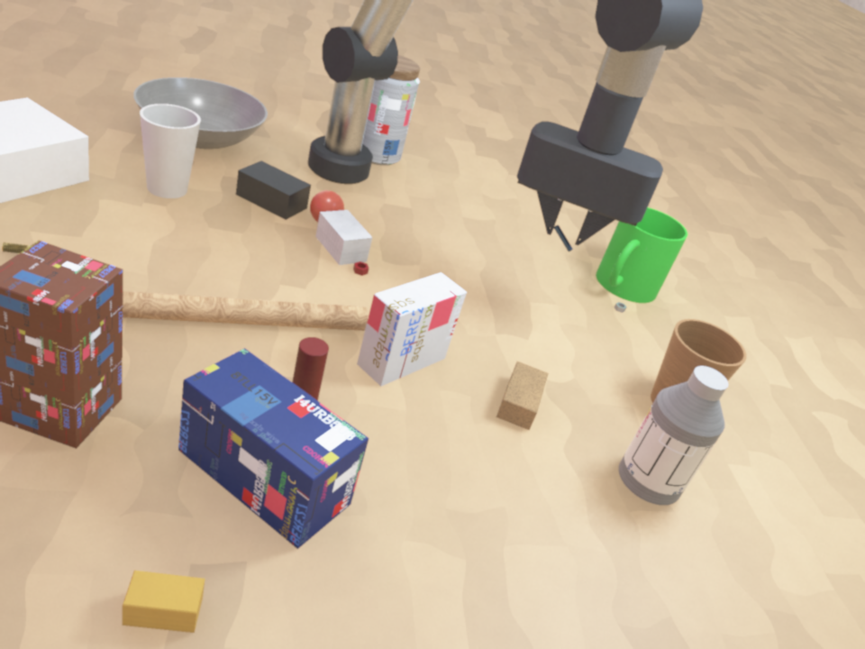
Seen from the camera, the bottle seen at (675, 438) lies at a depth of 64.5cm.
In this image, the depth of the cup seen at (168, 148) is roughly 85.8cm.
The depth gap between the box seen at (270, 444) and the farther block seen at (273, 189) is 39.0cm.
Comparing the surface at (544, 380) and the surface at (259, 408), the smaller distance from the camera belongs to the surface at (259, 408).
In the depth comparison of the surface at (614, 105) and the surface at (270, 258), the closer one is the surface at (614, 105).
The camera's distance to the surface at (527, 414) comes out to 71.6cm.
